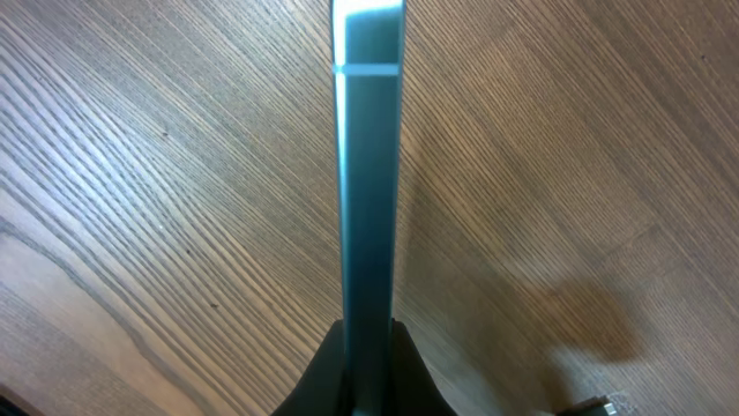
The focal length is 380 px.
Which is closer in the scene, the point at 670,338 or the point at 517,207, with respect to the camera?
the point at 517,207

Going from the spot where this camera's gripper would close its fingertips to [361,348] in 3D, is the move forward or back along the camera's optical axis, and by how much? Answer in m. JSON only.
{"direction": "back", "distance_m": 0.026}

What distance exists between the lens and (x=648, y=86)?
0.758ft

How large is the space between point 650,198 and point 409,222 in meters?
0.16

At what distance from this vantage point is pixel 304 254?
259mm

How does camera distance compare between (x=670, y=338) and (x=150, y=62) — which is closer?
(x=150, y=62)

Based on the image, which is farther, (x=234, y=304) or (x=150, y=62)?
(x=234, y=304)

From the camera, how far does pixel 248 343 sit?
27.8 centimetres

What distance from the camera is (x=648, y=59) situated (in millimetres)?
227

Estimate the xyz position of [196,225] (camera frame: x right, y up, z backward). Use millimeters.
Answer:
(-118, -11, -255)

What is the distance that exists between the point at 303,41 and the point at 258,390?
0.832 ft

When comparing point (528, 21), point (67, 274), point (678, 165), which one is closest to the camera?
point (528, 21)

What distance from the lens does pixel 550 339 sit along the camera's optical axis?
275mm

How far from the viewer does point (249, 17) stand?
0.22 m

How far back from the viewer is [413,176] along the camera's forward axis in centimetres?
24.6

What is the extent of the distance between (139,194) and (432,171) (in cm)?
19.6

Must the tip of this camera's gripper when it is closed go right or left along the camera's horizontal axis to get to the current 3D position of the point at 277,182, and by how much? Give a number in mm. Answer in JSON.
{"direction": "left", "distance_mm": 60}

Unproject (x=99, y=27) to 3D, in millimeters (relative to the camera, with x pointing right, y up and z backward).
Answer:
(-164, 110, -225)

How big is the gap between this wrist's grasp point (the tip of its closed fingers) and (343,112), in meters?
0.06

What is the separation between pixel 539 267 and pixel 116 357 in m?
0.32

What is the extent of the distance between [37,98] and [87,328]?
16.4 cm

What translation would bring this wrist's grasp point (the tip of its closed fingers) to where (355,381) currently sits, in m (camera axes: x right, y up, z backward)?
(-0.002, 0.001, 0.024)

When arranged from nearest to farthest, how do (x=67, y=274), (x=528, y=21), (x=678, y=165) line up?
(x=528, y=21) < (x=678, y=165) < (x=67, y=274)

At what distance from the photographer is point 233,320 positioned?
27.3 centimetres

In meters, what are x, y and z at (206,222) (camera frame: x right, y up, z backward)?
(-0.112, -0.009, -0.254)

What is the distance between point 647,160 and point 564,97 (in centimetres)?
7.1

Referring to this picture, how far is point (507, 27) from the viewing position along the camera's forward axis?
22.3 cm
